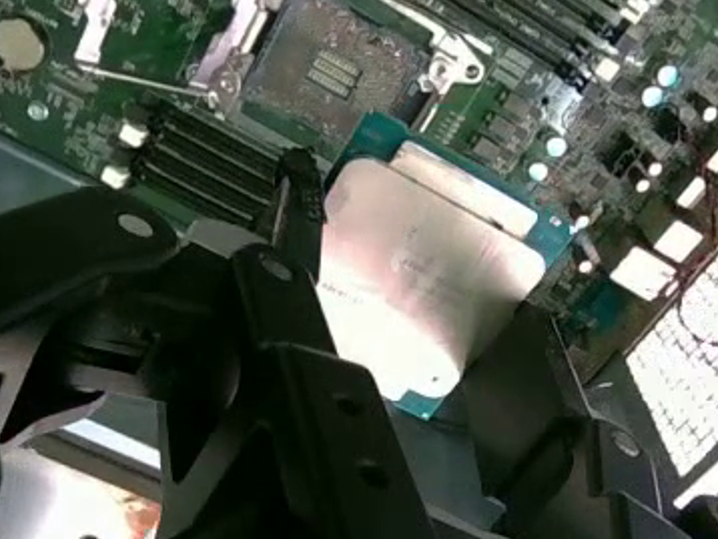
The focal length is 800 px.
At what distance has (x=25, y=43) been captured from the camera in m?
0.314

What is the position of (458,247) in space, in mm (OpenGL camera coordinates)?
(19, 4, -150)

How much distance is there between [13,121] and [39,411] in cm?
26.8

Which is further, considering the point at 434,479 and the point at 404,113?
the point at 404,113

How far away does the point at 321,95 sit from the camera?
325 mm

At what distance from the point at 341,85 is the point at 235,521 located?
266mm

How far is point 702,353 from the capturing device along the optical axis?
0.295 meters

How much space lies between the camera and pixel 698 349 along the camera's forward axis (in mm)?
299

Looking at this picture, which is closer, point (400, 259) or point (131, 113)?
point (400, 259)

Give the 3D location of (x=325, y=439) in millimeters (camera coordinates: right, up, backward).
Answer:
(-3, -18, -81)

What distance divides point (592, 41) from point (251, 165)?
144mm

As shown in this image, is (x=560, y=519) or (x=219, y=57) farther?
(x=219, y=57)

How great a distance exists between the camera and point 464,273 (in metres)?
0.152

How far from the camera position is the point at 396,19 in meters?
0.312

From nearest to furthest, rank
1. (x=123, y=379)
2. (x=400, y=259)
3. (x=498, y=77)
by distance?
(x=123, y=379)
(x=400, y=259)
(x=498, y=77)

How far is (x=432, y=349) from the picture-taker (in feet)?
0.527

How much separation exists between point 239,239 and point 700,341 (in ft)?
0.754

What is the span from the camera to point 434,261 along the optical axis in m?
0.151

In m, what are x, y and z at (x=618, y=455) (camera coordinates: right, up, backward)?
(0.039, -0.028, -0.117)

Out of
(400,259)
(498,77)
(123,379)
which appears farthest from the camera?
(498,77)

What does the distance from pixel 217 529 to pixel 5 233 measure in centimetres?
4.5

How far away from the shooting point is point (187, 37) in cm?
31.8
